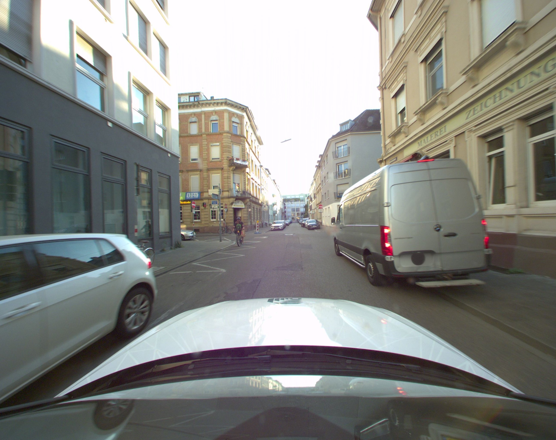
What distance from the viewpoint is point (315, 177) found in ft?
162

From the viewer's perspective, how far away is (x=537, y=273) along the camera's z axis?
4443mm

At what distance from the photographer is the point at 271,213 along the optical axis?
57.0m

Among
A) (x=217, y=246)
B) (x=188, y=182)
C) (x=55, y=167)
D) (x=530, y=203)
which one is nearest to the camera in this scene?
(x=530, y=203)

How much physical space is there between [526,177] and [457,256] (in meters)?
3.34

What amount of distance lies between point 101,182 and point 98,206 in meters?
0.86

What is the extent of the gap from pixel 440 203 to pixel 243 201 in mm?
25336

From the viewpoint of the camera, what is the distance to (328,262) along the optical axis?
7.11 metres

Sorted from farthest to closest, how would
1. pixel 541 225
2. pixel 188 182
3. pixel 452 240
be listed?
pixel 188 182 → pixel 541 225 → pixel 452 240

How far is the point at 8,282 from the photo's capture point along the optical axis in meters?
2.01

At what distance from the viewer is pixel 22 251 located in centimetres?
186

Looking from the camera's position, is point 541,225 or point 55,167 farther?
point 55,167

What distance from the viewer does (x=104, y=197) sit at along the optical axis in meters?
7.34

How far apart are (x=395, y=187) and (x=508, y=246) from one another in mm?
3719

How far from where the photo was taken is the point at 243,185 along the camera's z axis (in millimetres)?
27799

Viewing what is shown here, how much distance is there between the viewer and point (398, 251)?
3.96 meters

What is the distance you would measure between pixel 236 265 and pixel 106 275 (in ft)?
14.6

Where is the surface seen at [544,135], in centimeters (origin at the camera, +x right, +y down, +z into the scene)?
(590, -185, 467)

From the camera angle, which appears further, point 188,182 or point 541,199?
point 188,182

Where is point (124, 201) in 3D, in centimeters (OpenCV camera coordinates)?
(-611, -65, 810)

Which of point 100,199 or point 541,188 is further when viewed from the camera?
point 100,199

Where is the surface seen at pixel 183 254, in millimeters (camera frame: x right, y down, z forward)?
(-4362, 1578, 9250)

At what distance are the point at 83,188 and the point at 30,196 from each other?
160 centimetres
